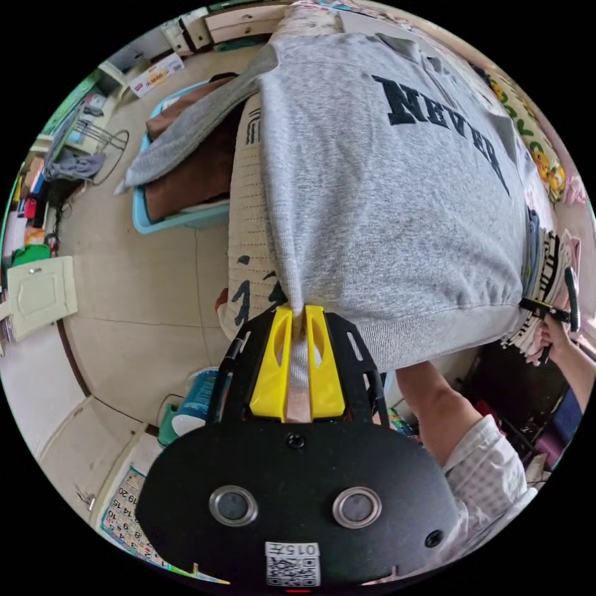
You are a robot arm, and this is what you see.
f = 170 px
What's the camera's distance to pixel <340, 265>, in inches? 6.4 inches.
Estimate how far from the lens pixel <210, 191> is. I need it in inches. 13.0 inches.
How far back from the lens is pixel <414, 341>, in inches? 7.3 inches.
